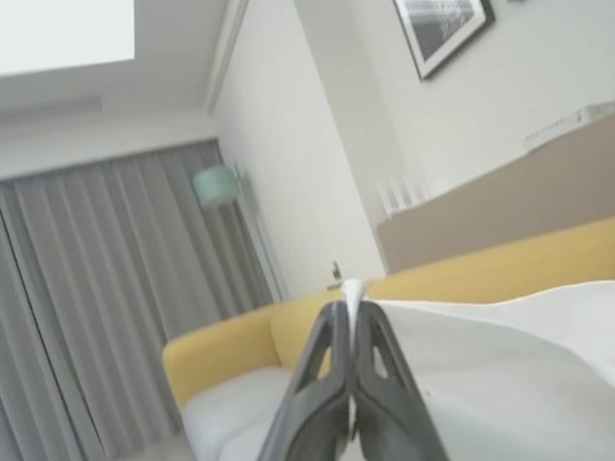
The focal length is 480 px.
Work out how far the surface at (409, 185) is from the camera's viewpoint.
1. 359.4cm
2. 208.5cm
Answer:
2. 208.5cm
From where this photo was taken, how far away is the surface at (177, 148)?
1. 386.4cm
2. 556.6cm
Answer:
1. 386.4cm
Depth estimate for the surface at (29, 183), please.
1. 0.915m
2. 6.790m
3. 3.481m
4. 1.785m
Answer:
3. 3.481m
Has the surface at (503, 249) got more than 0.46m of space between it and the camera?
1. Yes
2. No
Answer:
1. Yes
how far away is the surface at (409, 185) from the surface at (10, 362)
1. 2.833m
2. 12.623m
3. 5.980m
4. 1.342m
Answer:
1. 2.833m
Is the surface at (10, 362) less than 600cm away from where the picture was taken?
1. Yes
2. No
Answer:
1. Yes
